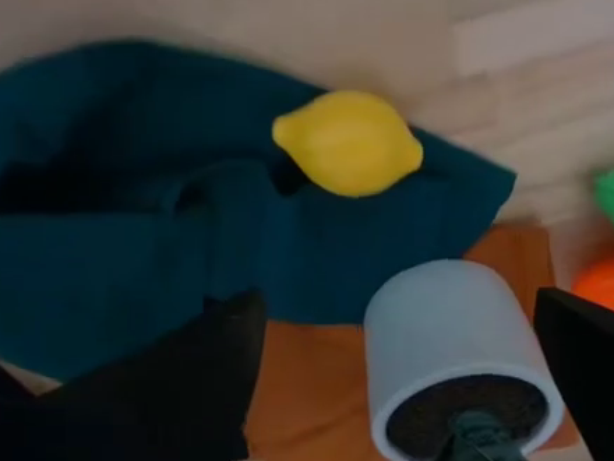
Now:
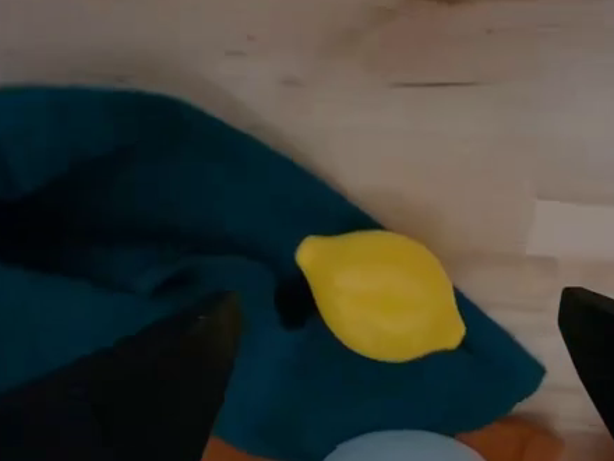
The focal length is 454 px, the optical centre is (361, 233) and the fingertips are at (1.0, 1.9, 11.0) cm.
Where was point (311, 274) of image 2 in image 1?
[289, 146]
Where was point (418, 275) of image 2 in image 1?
[371, 116]
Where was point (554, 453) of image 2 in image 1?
[546, 245]
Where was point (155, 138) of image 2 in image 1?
[132, 78]
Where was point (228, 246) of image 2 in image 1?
[220, 151]
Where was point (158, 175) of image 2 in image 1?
[146, 109]
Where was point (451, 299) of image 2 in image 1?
[405, 128]
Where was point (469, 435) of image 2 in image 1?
[473, 251]
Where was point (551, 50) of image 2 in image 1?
out of view
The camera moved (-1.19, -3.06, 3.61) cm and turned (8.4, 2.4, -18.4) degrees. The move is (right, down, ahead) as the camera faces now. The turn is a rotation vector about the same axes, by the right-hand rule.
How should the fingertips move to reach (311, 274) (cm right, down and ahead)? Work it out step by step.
In image 1: (289, 146)
Lens distortion: small
With the camera's turn undone = (289, 146) rotated by (-8.4, -2.4, 18.4) degrees = (292, 191)
Disparity in y = 191 − 274 = -83 px
Pixels from centre = 191 − 233 = -42 px
Depth = (focal length × move down − pixels from centre × move ahead) ÷ disparity = (454 × (-3.06) − (-42) × 3.61) ÷ (-83) = (-1389.24 − (-151.62)) ÷ (-83) = -1237.62 ÷ (-83) = 14.9 cm
Right of the camera = (x − centre x) × depth ÷ focal length = (311 − 361) × 14.9 ÷ 454 = -1.6 cm
Down from the camera = (y − centre y) × depth ÷ focal length = (274 − 233) × 14.9 ÷ 454 = 1.3 cm
Offset = (right, down, depth) − fingertips = (-1.6, 1.3, 14.9) − (1.0, 1.9, 11.0) = (-2.6, -0.6, 3.9) cm
Would the fingertips close on that exact spot? no
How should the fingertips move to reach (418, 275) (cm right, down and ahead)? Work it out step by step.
In image 1: (371, 116)
Lens distortion: small
With the camera's turn undone = (371, 116) rotated by (-8.4, -2.4, 18.4) degrees = (377, 190)
Disparity in y = 190 − 275 = -85 px
Pixels from centre = 190 − 233 = -43 px
Depth = (focal length × move down − pixels from centre × move ahead) ÷ disparity = (454 × (-3.06) − (-43) × 3.61) ÷ (-85) = (-1389.24 − (-155.23)) ÷ (-85) = -1234.01 ÷ (-85) = 14.5 cm
Right of the camera = (x − centre x) × depth ÷ focal length = (418 − 361) × 14.5 ÷ 454 = 1.8 cm
Down from the camera = (y − centre y) × depth ÷ focal length = (275 − 233) × 14.5 ÷ 454 = 1.3 cm
Offset = (right, down, depth) − fingertips = (1.8, 1.3, 14.5) − (1.0, 1.9, 11.0) = (0.8, -0.6, 3.5) cm
Would the fingertips close on that exact spot? no
